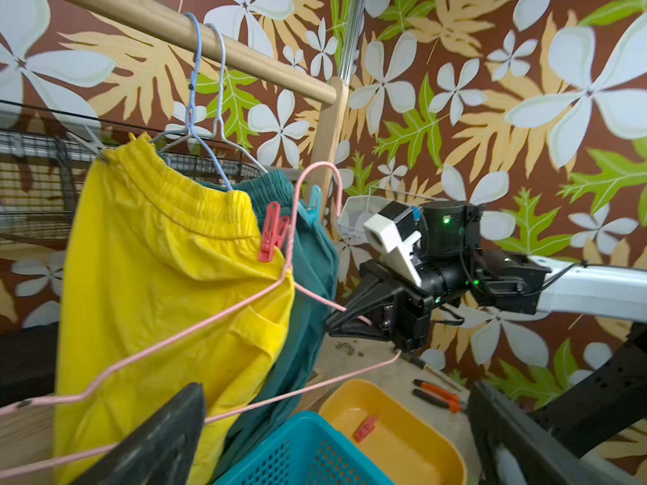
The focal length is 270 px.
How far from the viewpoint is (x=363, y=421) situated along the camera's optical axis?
545 millimetres

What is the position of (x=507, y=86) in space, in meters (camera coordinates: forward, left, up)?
(0.605, -0.431, 0.342)

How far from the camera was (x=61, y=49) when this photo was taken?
1.498 ft

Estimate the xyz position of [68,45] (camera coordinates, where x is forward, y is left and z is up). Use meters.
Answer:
(0.459, 0.404, 0.294)

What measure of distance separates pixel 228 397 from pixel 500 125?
74.5 cm

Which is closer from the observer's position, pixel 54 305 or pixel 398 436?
pixel 398 436

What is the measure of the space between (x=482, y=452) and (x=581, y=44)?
77.8 centimetres

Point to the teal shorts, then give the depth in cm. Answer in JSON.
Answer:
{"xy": [312, 273], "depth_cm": 26.9}

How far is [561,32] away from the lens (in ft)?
1.751

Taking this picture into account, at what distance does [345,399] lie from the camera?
0.559 m

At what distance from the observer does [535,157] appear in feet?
1.919

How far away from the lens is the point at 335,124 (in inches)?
18.43

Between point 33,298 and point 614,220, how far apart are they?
3.734 ft

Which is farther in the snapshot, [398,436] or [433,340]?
[433,340]

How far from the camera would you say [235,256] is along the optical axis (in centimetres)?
26.1

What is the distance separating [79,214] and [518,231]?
820 millimetres

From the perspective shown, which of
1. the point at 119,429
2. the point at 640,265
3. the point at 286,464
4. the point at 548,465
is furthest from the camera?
the point at 640,265

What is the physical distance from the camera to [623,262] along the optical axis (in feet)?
1.679
